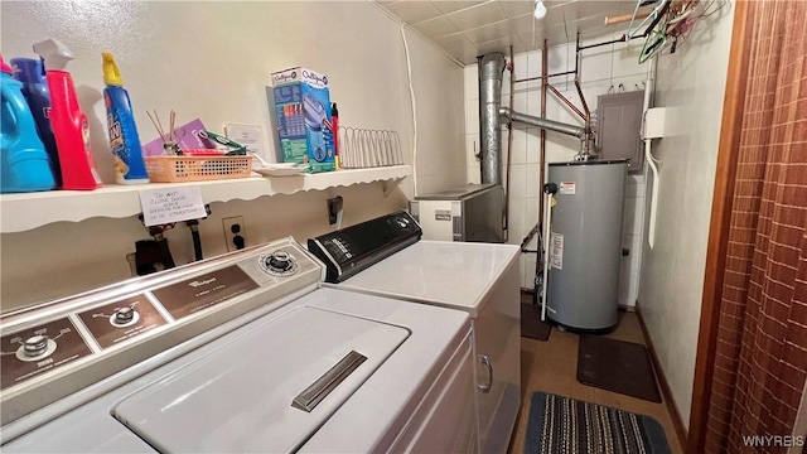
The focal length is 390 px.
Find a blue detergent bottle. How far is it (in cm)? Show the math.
Position in the image: (121, 128)
Edges: (106, 52), (134, 183)
Size in the image = √((134 − 106)² + (183 − 52)²) = 134 px
True size ≈ 27.6 cm
Distance from the camera = focal length × true size / size in the image = 390 × 27.6 / 134 = 80.3 cm
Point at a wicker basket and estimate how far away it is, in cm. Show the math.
Position in the image: (197, 168)
Edges: (146, 169), (251, 167)
Size in the image = √((251 − 146)² + (169 − 167)²) = 105 px
True size ≈ 23.0 cm
Distance from the camera = focal length × true size / size in the image = 390 × 23.0 / 105 = 85.4 cm
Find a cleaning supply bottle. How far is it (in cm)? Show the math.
Position in the image: (68, 119)
Edges: (49, 39), (85, 189)
Size in the image = √((85 − 49)² + (189 − 39)²) = 154 px
True size ≈ 27.8 cm
Distance from the camera = focal length × true size / size in the image = 390 × 27.8 / 154 = 70.4 cm
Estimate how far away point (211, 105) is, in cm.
106.8
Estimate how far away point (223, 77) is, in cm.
110.1
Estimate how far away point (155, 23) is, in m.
0.951
